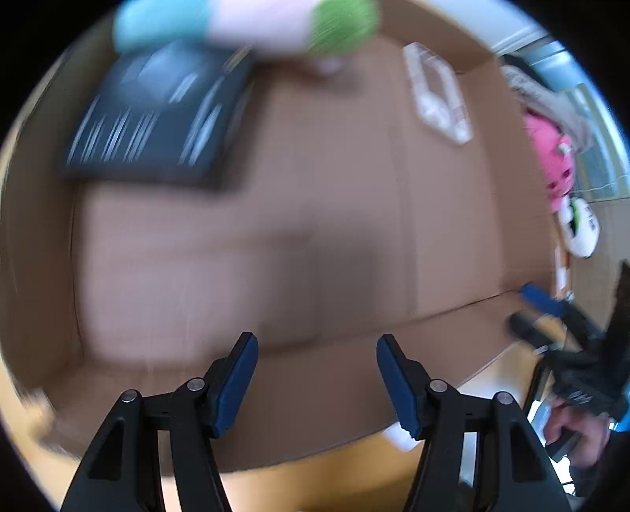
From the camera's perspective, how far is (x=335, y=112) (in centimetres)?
14.8

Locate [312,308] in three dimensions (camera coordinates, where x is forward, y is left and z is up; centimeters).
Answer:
(15.0, 0.1, -2.7)

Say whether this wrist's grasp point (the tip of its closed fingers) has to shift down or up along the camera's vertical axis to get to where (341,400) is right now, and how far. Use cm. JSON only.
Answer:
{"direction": "down", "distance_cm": 3.2}

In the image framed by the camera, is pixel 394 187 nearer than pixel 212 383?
No

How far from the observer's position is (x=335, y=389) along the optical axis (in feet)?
0.38

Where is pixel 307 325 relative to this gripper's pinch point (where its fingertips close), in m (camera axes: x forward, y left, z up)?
(0.019, 0.004, -0.003)

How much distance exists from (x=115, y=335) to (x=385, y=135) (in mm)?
244

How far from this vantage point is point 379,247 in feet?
0.53

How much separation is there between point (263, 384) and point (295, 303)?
53mm

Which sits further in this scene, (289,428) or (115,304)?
(115,304)

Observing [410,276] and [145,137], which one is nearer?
[145,137]

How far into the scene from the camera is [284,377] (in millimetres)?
125

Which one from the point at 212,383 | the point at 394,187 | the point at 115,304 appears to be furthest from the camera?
the point at 394,187

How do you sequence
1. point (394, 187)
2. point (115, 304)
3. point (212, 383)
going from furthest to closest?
point (394, 187)
point (115, 304)
point (212, 383)

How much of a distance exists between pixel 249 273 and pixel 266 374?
0.197 feet

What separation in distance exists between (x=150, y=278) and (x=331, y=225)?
0.391 feet

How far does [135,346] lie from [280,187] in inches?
5.60

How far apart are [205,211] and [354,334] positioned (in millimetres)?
125

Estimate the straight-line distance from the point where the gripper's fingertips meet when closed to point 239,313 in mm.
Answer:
45

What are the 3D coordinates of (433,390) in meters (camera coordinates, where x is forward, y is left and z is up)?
(0.068, -0.041, -0.043)

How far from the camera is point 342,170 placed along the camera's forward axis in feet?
0.50

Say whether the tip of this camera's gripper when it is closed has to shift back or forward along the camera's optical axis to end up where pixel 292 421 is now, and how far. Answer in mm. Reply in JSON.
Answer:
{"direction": "back", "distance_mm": 37}

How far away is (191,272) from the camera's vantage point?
13.0 centimetres

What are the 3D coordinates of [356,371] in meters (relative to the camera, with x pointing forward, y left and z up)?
(0.128, -0.024, -0.060)

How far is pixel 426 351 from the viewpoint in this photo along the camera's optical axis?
14.0 centimetres

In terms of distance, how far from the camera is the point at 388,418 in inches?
3.57

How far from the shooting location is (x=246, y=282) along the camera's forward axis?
138mm
